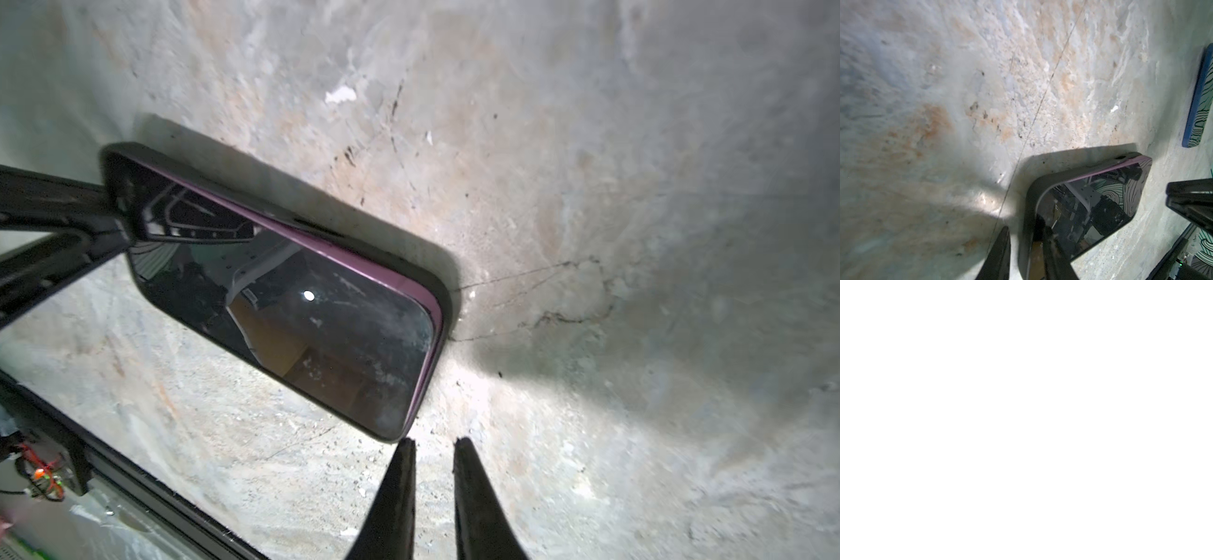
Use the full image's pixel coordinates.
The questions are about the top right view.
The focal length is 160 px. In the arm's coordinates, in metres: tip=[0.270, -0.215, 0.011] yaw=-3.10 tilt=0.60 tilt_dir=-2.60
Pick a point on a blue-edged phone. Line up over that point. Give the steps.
Blue-edged phone: at (1201, 97)
Going straight down, the gripper lands at: (1023, 235)
Offset right in the image ~ 0.315 m
Offset up in the image ~ 0.087 m
Image right, in the arm's axes = (cos(yaw), sin(yaw)) = (cos(-3.10), sin(-3.10)) = (-0.999, -0.042)
Image up, in the arm's axes = (-sin(yaw), cos(yaw)) = (0.042, -0.999)
Move = offset right * image right + offset up * image up = 0.315 * (-0.999, -0.042) + 0.087 * (0.042, -0.999) = (-0.311, -0.100) m
New position = tip + move = (0.270, -0.215) + (-0.311, -0.100) = (-0.041, -0.315) m
Distance to move = sqrt((-0.311)**2 + (-0.100)**2) = 0.327 m
Lined up to begin with (within 0.02 m)? 0.327 >= 0.02, so no
